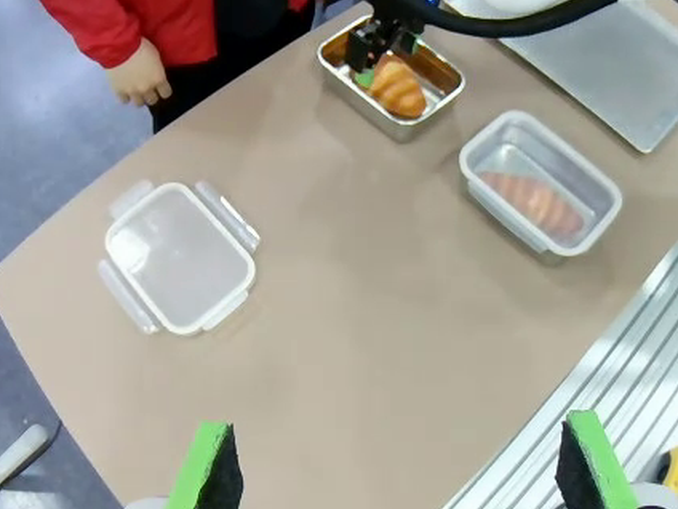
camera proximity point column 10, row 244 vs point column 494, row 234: point column 494, row 234
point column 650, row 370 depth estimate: 0.758 meters
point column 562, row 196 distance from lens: 0.715 meters
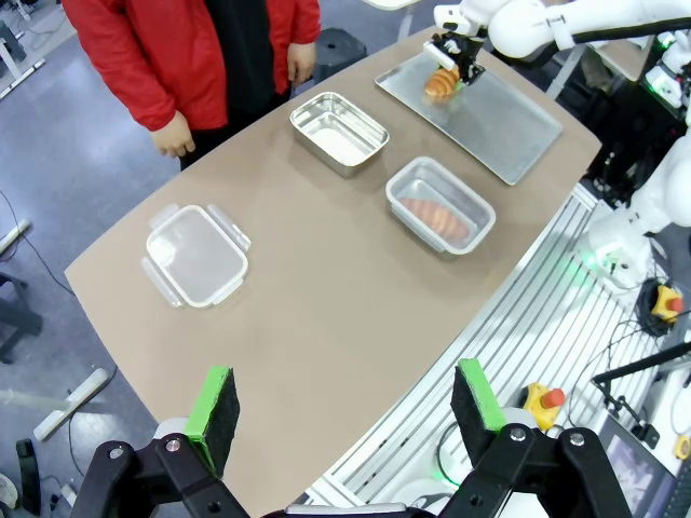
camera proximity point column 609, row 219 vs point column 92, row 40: point column 92, row 40
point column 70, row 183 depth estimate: 1.729 meters
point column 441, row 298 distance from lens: 0.675 meters
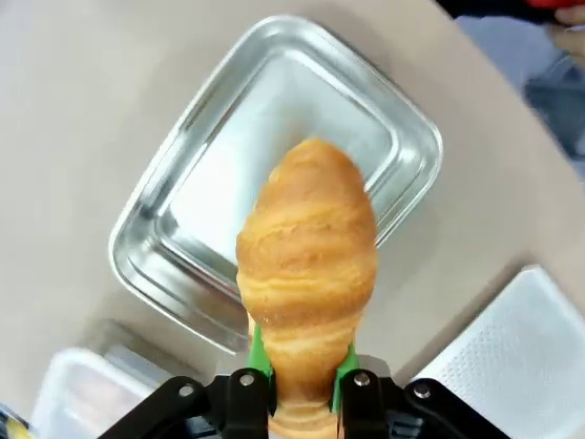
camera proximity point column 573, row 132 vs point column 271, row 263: point column 271, row 263
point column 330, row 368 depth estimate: 0.112 meters
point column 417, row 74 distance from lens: 0.229 meters
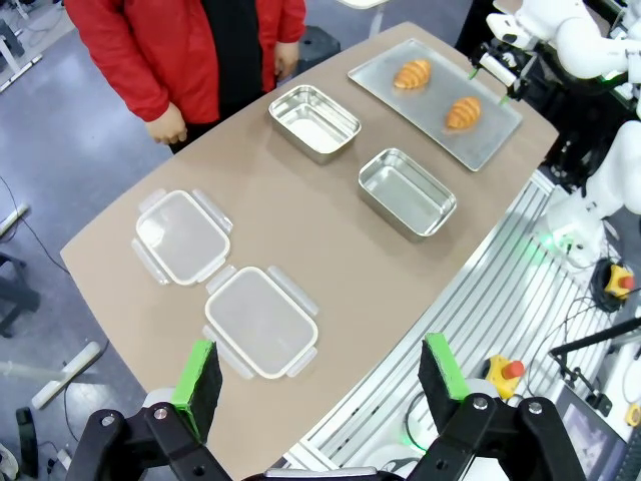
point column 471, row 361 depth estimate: 0.757 meters
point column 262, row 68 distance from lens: 0.880 meters
